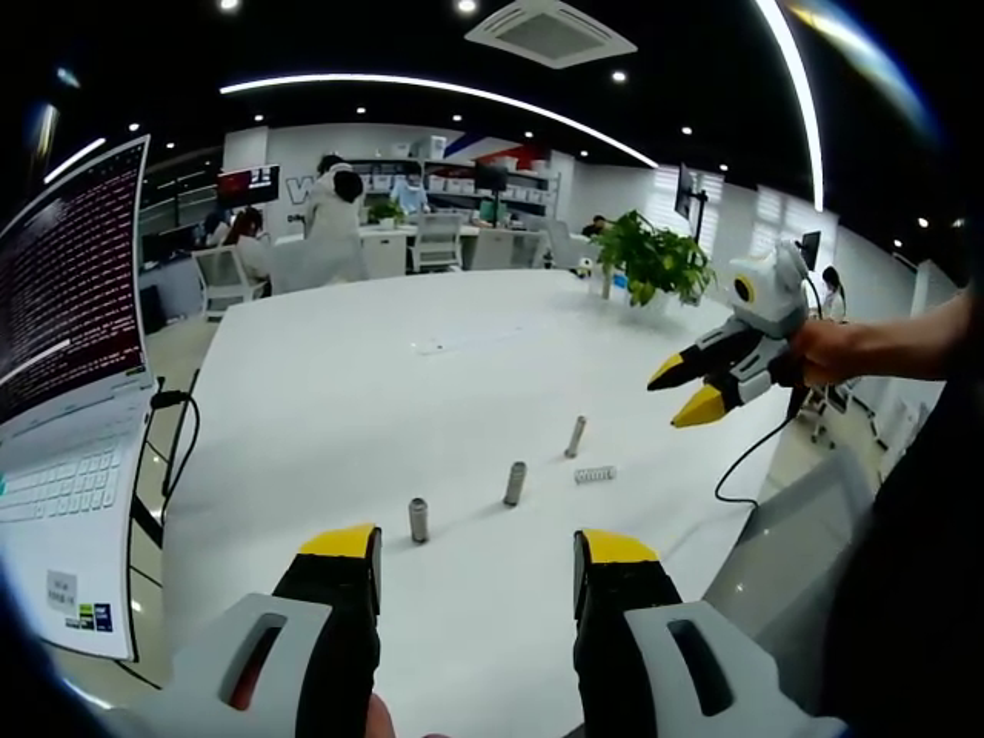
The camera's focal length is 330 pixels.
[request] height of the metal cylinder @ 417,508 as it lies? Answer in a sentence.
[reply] It's 5.6 cm tall.
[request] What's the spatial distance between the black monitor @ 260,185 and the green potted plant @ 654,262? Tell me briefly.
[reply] Roughly 332.9 cm in a straight line.
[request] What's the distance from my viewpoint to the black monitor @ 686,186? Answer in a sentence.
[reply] Its depth is about 159.4 cm.
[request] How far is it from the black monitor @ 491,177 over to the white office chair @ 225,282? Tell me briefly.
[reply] Approximately 343.6 cm.
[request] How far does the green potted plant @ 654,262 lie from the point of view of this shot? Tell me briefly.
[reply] Approximately 76.7 cm.
